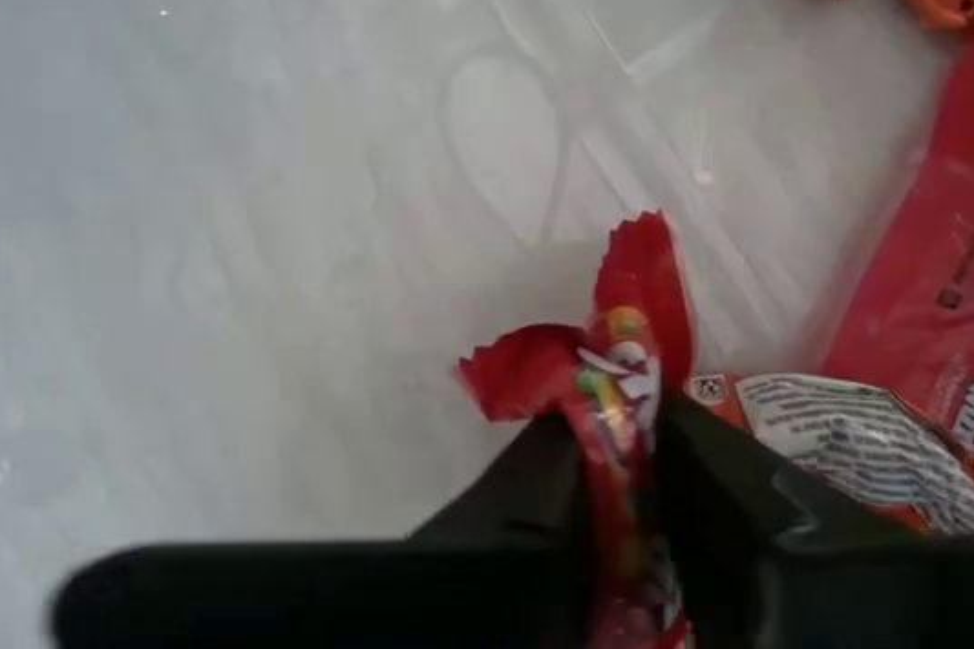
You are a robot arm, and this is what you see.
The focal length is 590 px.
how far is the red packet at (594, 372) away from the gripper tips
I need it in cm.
approx. 2.2 cm
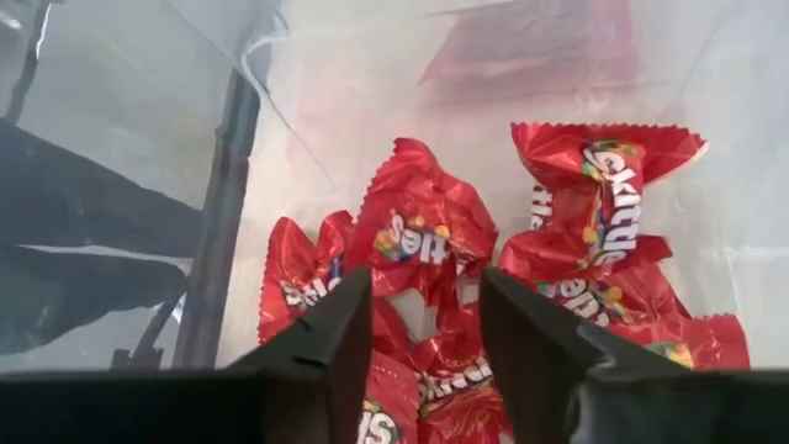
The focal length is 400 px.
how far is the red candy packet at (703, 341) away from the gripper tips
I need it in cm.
approx. 10.6 cm
